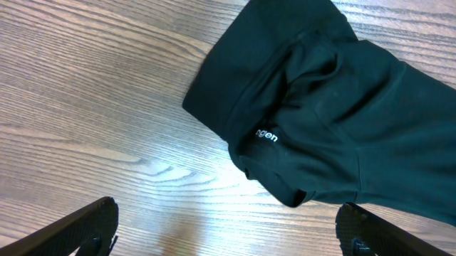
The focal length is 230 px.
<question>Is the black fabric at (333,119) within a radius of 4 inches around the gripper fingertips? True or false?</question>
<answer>false</answer>
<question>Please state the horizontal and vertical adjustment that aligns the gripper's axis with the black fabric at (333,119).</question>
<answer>right: 4.7 inches, down: 1.4 inches</answer>
